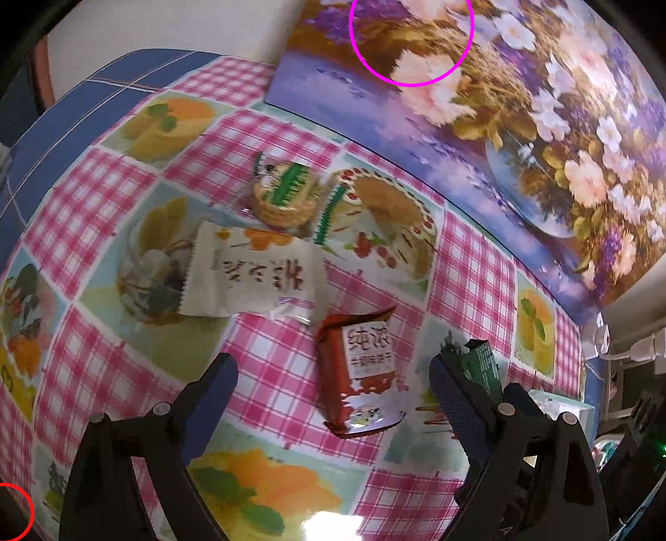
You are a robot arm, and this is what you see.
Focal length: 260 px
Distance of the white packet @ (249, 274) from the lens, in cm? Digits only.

14.3

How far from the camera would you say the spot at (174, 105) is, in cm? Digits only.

19.2

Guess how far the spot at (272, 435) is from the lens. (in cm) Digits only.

13.1

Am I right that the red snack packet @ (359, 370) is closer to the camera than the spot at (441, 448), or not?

yes

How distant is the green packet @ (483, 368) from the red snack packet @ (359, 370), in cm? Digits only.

10.3

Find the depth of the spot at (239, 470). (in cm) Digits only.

11.6

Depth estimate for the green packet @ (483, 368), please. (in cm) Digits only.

16.1

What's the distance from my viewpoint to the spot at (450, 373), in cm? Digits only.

9.1

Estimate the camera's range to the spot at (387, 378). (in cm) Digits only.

13.9

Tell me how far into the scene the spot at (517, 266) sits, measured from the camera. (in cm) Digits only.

26.1

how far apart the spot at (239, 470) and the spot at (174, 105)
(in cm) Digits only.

34.6

